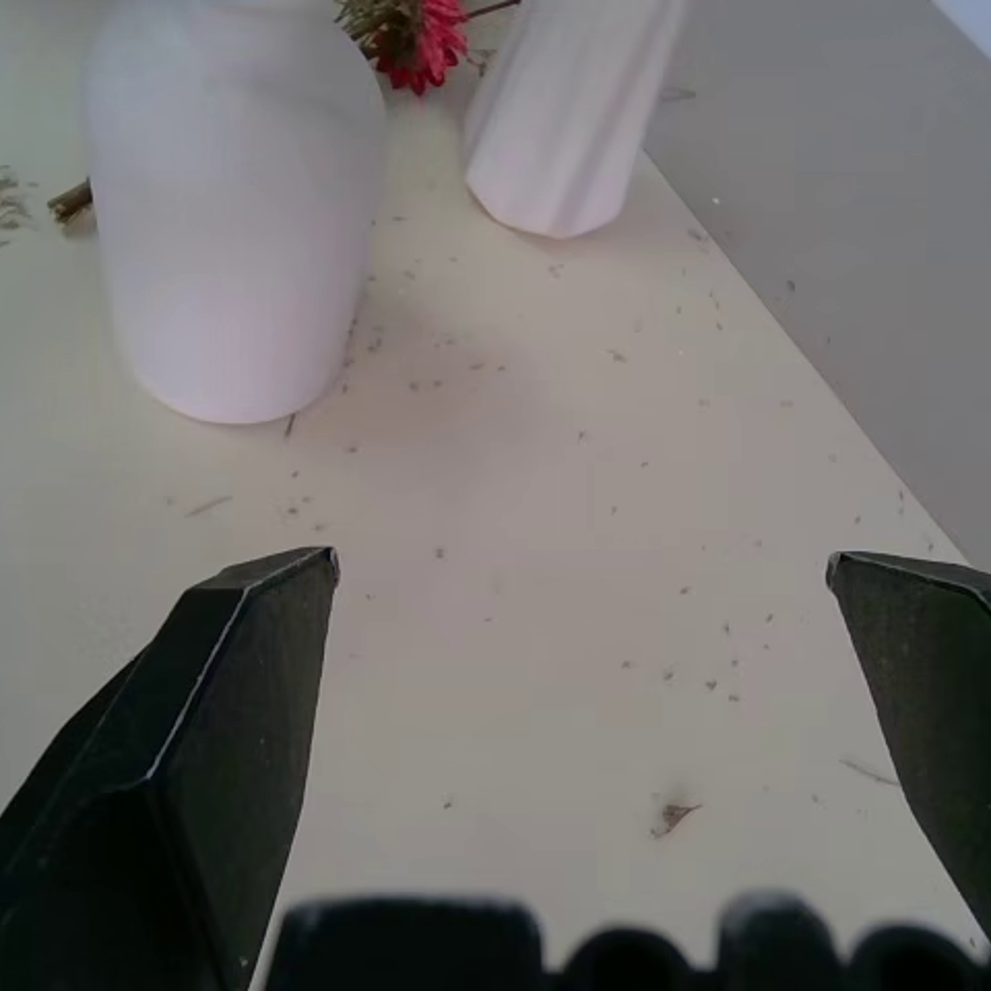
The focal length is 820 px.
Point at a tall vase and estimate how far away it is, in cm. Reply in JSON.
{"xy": [234, 112], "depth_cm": 18.9}
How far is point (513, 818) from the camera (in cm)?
25.1
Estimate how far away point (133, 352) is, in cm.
26.6
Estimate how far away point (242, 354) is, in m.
0.25
